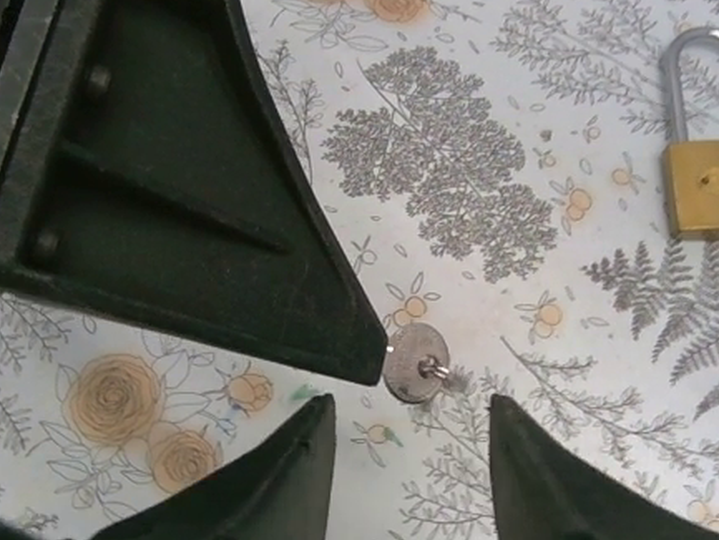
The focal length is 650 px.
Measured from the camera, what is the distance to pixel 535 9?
13.56 inches

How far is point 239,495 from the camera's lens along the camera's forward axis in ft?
0.29

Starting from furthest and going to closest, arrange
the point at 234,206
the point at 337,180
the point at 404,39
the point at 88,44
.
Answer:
the point at 404,39 → the point at 337,180 → the point at 234,206 → the point at 88,44

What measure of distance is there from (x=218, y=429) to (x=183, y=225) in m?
0.17

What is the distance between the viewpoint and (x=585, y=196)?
1.009 ft

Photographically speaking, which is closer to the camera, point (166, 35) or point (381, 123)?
point (166, 35)

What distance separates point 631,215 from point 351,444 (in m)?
0.17

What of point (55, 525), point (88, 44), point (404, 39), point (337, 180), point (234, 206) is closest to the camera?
point (88, 44)

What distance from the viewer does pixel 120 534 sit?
0.07 m

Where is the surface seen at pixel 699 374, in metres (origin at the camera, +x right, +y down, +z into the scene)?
(0.152, 0.046, 0.276)

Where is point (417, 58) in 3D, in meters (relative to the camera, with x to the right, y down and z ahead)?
(0.030, -0.105, 0.336)

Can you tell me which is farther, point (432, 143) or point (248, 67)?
point (432, 143)

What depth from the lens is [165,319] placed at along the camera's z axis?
120 millimetres

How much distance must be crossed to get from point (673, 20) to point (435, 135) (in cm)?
14.5

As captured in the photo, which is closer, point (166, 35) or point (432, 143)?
point (166, 35)

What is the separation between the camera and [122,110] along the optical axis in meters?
0.12

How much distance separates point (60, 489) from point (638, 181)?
0.958ft

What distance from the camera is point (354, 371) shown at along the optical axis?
145mm

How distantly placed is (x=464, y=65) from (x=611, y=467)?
206mm

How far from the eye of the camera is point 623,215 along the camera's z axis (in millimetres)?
303

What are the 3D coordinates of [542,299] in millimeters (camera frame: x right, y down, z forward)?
(83, 14, 291)

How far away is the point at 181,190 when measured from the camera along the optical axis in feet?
0.41

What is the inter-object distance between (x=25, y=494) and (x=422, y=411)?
166 mm
